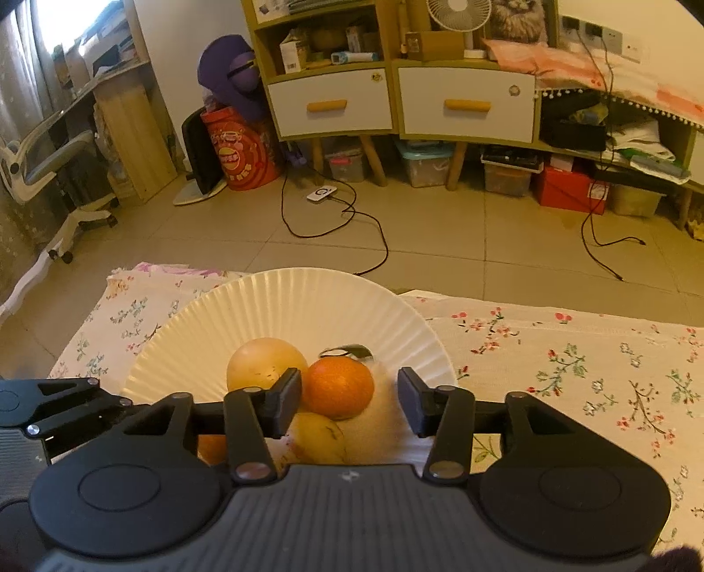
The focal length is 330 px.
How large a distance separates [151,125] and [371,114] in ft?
4.061

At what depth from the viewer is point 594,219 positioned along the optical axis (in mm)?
746

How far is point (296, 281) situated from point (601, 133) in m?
0.879

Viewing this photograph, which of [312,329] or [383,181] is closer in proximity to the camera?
[312,329]

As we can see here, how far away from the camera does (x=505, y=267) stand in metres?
0.698

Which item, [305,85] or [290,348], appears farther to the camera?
[305,85]

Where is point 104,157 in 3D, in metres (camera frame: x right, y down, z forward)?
(-1.202, -0.698, 1.163)

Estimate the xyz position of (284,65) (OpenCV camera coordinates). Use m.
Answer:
(-0.189, -0.680, 0.765)

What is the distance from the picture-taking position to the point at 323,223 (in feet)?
2.998

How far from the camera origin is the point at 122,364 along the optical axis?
23.9 cm

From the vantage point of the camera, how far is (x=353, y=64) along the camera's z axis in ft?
2.309

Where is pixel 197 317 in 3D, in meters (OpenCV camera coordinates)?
(-0.110, 0.014, 0.219)

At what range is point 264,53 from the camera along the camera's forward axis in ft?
2.466

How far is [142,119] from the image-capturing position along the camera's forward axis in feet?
3.982

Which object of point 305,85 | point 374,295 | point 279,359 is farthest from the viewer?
point 305,85

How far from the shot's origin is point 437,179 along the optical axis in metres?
0.937

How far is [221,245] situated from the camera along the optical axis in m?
0.949

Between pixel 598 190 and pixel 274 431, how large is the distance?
3.366 feet

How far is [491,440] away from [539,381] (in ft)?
0.174

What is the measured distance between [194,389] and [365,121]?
0.854 meters

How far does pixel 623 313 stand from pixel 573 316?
0.548m

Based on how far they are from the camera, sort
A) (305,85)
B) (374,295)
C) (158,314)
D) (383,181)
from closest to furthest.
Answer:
1. (374,295)
2. (158,314)
3. (305,85)
4. (383,181)

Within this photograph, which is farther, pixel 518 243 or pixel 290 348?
pixel 518 243
